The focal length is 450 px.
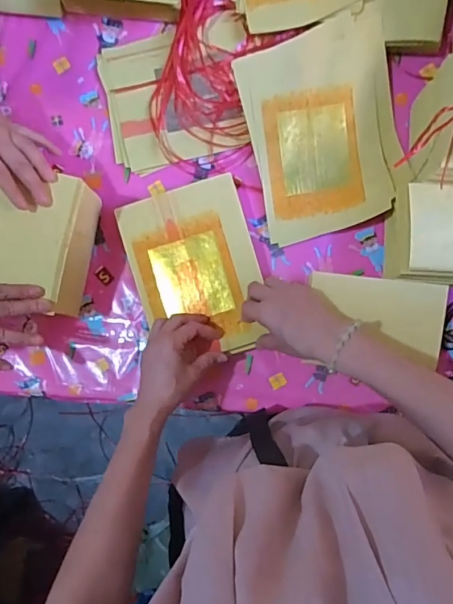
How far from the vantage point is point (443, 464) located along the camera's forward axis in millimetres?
412

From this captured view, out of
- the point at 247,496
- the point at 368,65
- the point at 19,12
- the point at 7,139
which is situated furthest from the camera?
the point at 19,12

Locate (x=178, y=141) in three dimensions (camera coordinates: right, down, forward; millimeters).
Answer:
(-64, -212, 640)

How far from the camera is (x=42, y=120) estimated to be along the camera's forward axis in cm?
65.3

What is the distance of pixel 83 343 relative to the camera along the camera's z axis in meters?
0.64

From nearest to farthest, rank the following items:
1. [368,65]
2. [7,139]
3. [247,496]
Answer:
1. [247,496]
2. [7,139]
3. [368,65]

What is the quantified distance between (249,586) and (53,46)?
0.71 metres

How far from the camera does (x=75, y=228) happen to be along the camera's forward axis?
55.6 centimetres

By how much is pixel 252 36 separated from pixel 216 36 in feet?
0.16

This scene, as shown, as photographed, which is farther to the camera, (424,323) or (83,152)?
(83,152)

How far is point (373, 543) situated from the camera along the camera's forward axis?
9.91 inches

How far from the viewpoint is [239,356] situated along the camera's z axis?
621mm

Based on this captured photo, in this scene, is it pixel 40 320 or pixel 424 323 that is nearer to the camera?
pixel 424 323

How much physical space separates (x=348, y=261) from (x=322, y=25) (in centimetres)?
29.2

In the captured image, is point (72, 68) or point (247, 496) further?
point (72, 68)

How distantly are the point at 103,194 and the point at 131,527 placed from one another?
1.426ft

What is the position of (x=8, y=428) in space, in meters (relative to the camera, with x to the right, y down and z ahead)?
(-0.677, 0.399, 1.399)

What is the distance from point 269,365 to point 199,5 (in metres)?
0.48

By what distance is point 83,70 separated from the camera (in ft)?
2.17

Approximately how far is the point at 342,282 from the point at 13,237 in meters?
0.39

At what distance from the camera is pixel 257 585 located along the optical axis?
0.781 feet

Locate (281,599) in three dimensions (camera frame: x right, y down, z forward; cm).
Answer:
(2.9, 16.0, 22.8)

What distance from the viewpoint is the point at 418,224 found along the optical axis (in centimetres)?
51.7
